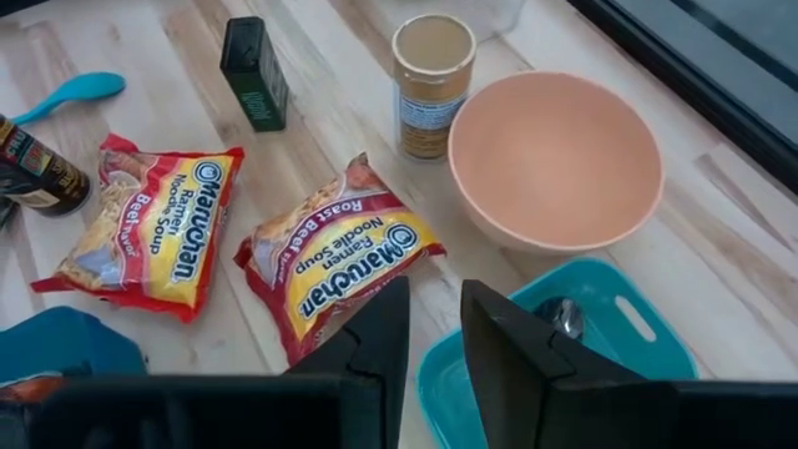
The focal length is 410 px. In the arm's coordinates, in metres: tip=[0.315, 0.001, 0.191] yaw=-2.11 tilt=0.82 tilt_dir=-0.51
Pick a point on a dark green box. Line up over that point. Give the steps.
Dark green box: at (251, 64)
Spot straight below the gripper: (425, 365)
Error right in the picture ≈ -0.129 m
Error up in the picture ≈ 0.218 m
Picture right, in the arm's axes = (cos(yaw), sin(yaw)) = (cos(-2.11), sin(-2.11)) = (-0.513, -0.858)
Picture up, in the arm's axes = (-sin(yaw), cos(yaw)) = (0.858, -0.513)
Move = error right × picture right + error up × picture up = -0.129 × (-0.513, -0.858) + 0.218 × (0.858, -0.513) = (0.253, -0.001) m
Target = tip + move = (0.315, 0.001) + (0.253, -0.001) = (0.568, 0.000) m
Length of the move = √(0.253² + (-0.001)²) = 0.253 m
Lined up before moving (within 0.02 m)? 0.253 ≥ 0.02, so no
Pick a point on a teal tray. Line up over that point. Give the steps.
Teal tray: at (646, 349)
Spot straight below the gripper: (425, 365)
Error right in the picture ≈ 0.146 m
Error up in the picture ≈ 0.011 m
Picture right, in the arm's axes = (cos(yaw), sin(yaw)) = (cos(-2.11), sin(-2.11)) = (-0.513, -0.858)
Picture up, in the arm's axes = (-sin(yaw), cos(yaw)) = (0.858, -0.513)
Move = error right × picture right + error up × picture up = 0.146 × (-0.513, -0.858) + 0.011 × (0.858, -0.513) = (-0.065, -0.131) m
Target = tip + move = (0.315, 0.001) + (-0.065, -0.131) = (0.250, -0.130) m
Length of the move = √((-0.065)² + (-0.131)²) = 0.146 m
Lined up before moving (within 0.02 m)? 0.146 ≥ 0.02, so no
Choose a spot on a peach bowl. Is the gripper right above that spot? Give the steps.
Peach bowl: at (555, 162)
Spot straight below the gripper: (425, 365)
Error right in the picture ≈ 0.116 m
Error up in the picture ≈ 0.167 m
Picture right, in the arm's axes = (cos(yaw), sin(yaw)) = (cos(-2.11), sin(-2.11)) = (-0.513, -0.858)
Picture up, in the arm's axes = (-sin(yaw), cos(yaw)) = (0.858, -0.513)
Move = error right × picture right + error up × picture up = 0.116 × (-0.513, -0.858) + 0.167 × (0.858, -0.513) = (0.084, -0.185) m
Target = tip + move = (0.315, 0.001) + (0.084, -0.185) = (0.399, -0.184) m
Length of the move = √(0.084² + (-0.185)²) = 0.203 m
Lined up (within 0.02 m)? 0.203 ≥ 0.02, so no
